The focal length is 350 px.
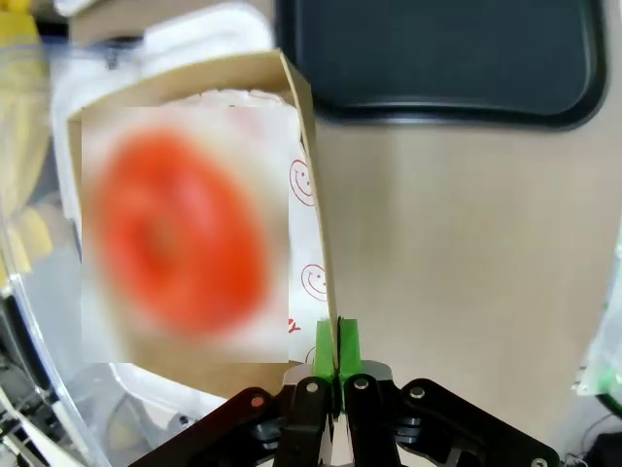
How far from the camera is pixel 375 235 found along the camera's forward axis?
0.294m

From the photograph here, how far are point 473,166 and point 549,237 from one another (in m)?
0.091

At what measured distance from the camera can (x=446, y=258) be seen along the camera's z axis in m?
0.281

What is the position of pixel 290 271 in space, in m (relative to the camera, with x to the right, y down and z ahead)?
(-0.008, 0.013, 0.142)

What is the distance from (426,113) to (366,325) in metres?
0.195

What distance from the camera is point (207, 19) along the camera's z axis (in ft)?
0.829

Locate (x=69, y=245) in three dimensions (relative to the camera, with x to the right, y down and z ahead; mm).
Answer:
(-314, 9, 383)

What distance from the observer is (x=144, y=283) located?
0.501 feet

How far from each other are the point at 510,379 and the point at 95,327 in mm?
357

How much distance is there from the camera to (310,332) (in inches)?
5.92

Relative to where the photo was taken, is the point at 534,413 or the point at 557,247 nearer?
the point at 557,247

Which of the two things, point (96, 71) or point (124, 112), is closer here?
point (124, 112)

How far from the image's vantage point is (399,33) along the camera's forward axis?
237 mm

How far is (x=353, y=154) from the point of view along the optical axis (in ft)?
0.913

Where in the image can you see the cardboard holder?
(309, 184)

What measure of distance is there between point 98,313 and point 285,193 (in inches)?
4.82

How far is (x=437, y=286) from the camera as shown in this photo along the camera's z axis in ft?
0.953
